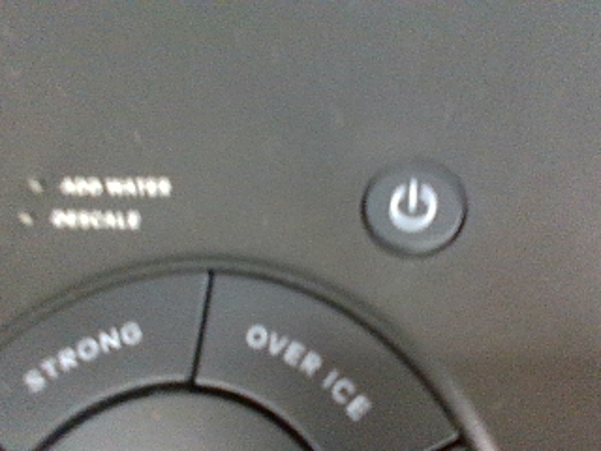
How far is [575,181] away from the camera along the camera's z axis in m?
0.068

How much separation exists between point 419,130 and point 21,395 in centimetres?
5.7

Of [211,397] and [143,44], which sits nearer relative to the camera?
[211,397]

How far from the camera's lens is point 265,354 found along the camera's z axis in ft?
0.207

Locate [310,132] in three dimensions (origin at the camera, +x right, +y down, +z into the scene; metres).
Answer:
(0.000, -0.012, 0.076)

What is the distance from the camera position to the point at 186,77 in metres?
0.082

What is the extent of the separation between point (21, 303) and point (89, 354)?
0.012m

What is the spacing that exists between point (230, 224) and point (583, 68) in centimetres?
4.9

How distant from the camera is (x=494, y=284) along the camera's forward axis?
0.212 ft

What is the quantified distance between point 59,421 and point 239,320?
0.022 m

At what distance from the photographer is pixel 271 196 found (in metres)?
0.073

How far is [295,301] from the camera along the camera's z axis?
0.065 metres

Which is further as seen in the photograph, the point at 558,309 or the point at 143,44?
the point at 143,44

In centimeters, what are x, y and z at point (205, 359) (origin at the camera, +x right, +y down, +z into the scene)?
(-1.2, 1.5, 6.4)

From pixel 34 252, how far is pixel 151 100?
0.026 m

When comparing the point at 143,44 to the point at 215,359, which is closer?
the point at 215,359

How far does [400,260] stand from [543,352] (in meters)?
0.018

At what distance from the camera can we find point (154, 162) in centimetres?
7.7

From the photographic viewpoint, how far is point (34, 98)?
85 mm

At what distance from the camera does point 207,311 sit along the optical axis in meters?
0.066

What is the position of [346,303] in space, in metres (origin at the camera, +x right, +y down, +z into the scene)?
(0.004, 0.009, 0.065)
